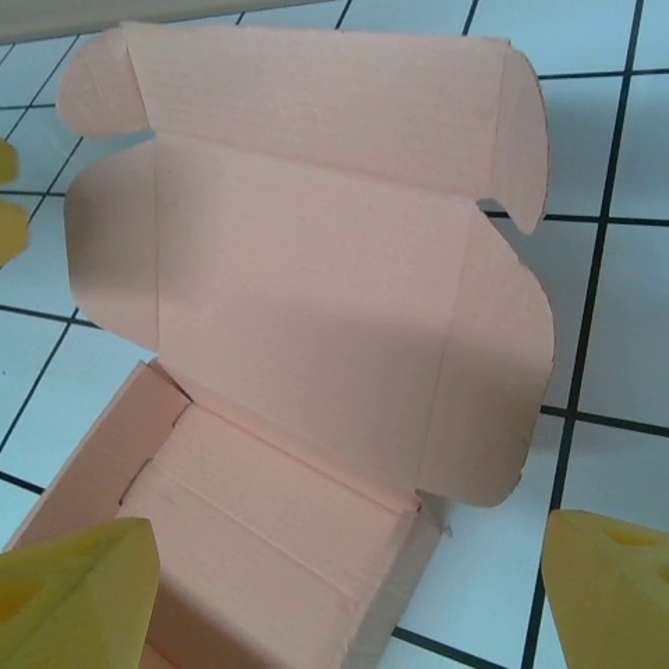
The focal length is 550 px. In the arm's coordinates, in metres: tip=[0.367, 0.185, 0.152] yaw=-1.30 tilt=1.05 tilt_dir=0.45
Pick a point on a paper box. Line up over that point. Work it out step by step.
Paper box: at (294, 243)
Spot straight below the gripper: (462, 619)
Gap right in the picture ≈ -0.029 m
Gap up in the picture ≈ 0.111 m
Picture right, in the arm's axes = (cos(yaw), sin(yaw)) = (cos(-1.30), sin(-1.30)) = (0.267, -0.964)
Picture up, in the arm's axes = (-sin(yaw), cos(yaw)) = (0.964, 0.267)
Move = gap right · picture right + gap up · picture up = -0.029 · (0.267, -0.964) + 0.111 · (0.964, 0.267) = (0.099, 0.058) m
Target = tip + move = (0.367, 0.185) + (0.099, 0.058) = (0.466, 0.243) m
Distance to move = √(0.099² + 0.058²) = 0.115 m
Lined up already (within 0.02 m)? 0.115 ≥ 0.02, so no
